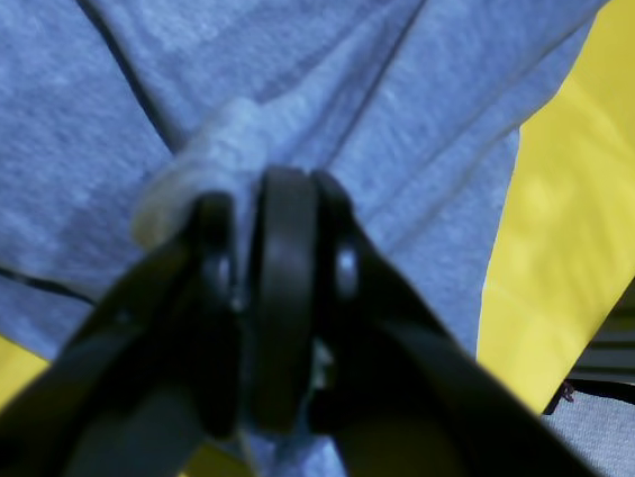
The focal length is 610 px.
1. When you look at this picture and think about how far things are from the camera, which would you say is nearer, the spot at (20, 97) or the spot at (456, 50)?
The spot at (20, 97).
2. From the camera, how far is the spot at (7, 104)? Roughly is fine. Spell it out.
Two hundred seven millimetres.
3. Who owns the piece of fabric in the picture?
The photo can't show who owns the fabric.
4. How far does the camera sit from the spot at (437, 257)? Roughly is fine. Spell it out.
Two hundred thirty-eight millimetres.
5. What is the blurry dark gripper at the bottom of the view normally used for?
Grasping and holding objects.
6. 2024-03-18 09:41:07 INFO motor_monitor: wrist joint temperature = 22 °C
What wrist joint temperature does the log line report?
22 °C
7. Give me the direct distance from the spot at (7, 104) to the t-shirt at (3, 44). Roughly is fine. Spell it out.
Twenty-two millimetres.
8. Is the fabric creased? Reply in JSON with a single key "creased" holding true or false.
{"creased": true}
